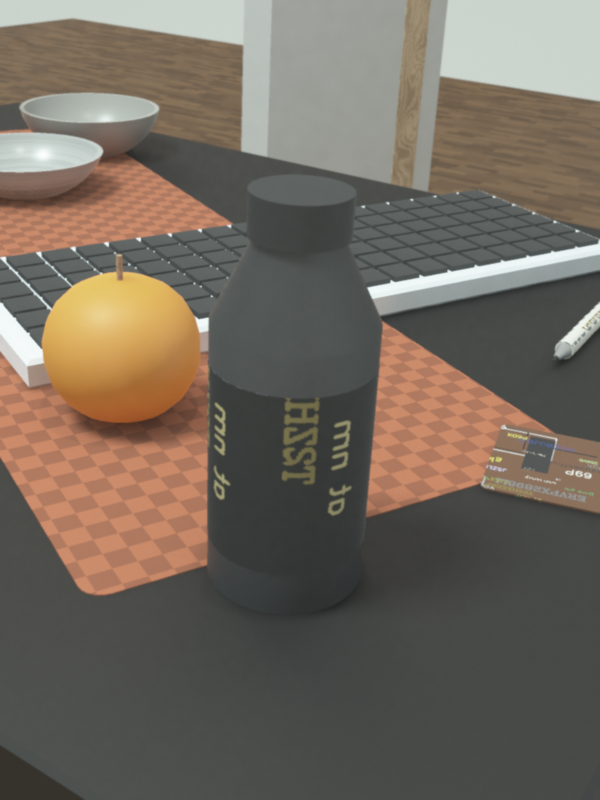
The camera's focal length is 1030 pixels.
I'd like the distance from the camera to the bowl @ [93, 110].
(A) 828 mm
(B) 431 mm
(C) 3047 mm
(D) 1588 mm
(A) 828 mm
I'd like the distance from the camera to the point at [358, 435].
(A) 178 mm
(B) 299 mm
(B) 299 mm
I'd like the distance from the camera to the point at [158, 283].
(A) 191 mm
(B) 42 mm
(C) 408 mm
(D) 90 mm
(C) 408 mm
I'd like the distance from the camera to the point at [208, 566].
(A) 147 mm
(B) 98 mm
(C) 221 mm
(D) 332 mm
(D) 332 mm
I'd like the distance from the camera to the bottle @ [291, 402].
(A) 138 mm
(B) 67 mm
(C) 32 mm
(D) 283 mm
(D) 283 mm
